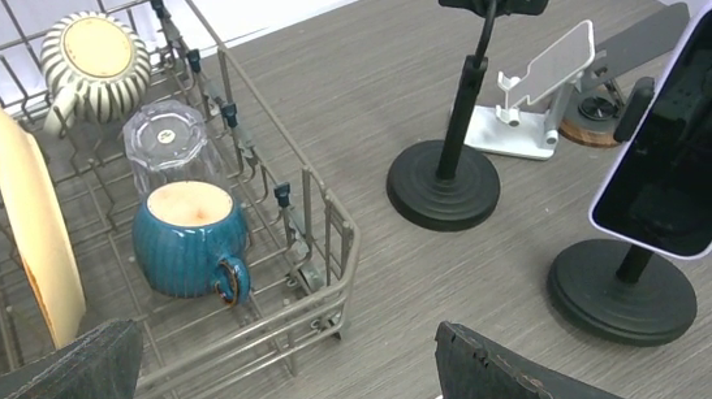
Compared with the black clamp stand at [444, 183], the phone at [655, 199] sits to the right in the photo.
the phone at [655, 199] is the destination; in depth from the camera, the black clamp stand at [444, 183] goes closer
